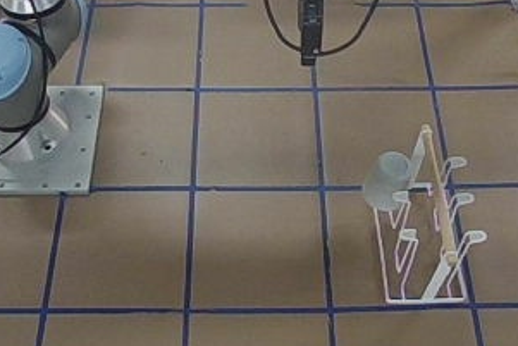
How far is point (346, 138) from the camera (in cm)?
122.7
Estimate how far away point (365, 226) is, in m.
1.139
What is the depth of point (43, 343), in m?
1.035
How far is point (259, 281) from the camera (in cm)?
108.8
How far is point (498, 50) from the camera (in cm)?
134.4
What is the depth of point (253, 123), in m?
1.254
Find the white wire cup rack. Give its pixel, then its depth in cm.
(422, 247), 111.3 cm
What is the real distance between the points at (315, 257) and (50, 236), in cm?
47.3
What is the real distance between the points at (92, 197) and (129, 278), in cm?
18.6
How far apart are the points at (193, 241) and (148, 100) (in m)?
0.339
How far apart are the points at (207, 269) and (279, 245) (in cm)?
13.4
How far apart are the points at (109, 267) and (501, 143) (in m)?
0.774
